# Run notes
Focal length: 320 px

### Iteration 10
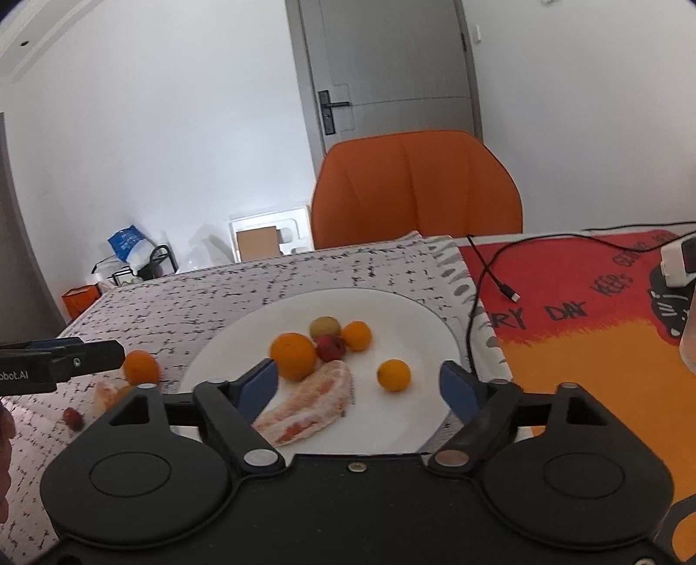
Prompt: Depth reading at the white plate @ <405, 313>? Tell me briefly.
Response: Depth: 26.9 centimeters.

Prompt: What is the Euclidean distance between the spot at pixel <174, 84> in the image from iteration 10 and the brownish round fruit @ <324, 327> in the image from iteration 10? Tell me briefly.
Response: About 188.8 centimeters, straight-line.

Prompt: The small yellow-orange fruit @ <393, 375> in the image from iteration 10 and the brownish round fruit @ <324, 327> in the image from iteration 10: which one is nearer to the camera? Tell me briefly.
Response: The small yellow-orange fruit is closest.


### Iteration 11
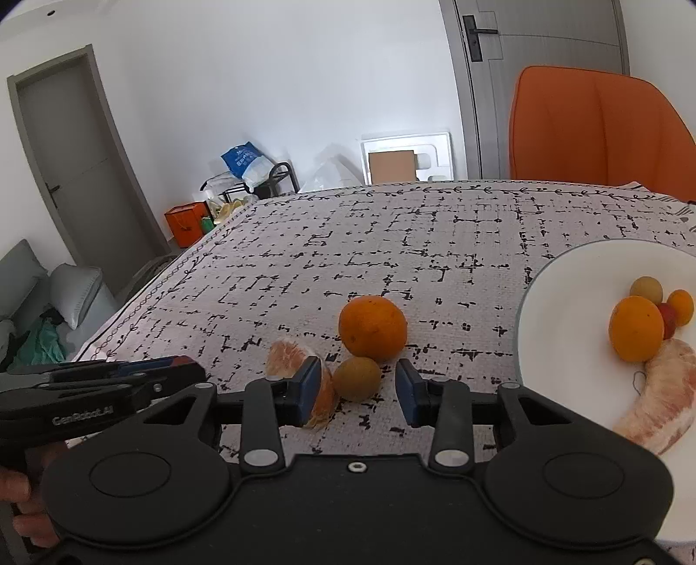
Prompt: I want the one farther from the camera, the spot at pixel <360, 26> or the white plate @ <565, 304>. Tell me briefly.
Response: Farther: the spot at pixel <360, 26>

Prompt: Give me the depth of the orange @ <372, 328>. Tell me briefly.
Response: Looks like 18.5 centimeters.


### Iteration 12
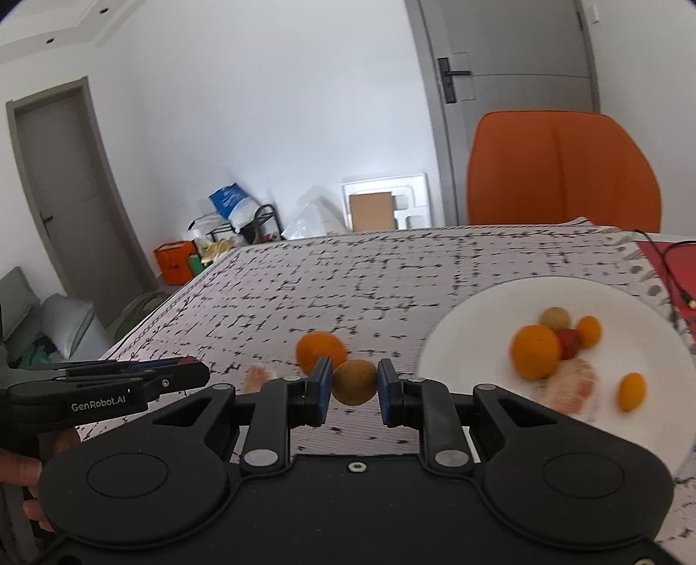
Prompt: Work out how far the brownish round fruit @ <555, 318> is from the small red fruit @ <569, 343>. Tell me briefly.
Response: Around 2.7 centimeters.

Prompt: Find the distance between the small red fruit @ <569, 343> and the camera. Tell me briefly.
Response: 19.9 centimeters from the camera.

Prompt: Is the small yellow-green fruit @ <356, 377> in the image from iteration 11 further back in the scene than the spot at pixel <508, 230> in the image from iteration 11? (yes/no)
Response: no

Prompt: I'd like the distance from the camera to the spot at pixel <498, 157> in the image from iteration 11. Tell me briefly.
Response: About 140.6 centimeters.

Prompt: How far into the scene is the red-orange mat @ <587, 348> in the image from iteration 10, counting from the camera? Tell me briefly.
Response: It's 23.6 centimeters away.

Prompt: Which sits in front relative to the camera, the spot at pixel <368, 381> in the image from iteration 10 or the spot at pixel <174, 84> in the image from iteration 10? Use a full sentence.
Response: The spot at pixel <368, 381> in the image from iteration 10 is the nearer one.

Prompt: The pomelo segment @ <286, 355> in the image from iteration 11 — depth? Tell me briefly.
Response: Maybe 20.4 centimeters.

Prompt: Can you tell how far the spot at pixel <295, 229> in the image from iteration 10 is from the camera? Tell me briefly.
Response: Estimated at 173.8 centimeters.

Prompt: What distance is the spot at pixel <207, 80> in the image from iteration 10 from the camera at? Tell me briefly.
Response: Its depth is about 136.2 centimeters.

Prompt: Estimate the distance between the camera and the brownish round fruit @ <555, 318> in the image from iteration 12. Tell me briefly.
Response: 22.1 centimeters from the camera.

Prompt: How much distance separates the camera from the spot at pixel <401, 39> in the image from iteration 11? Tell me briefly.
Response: 119.6 centimeters from the camera.

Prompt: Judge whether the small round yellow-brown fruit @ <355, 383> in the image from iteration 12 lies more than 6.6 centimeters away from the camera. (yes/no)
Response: yes

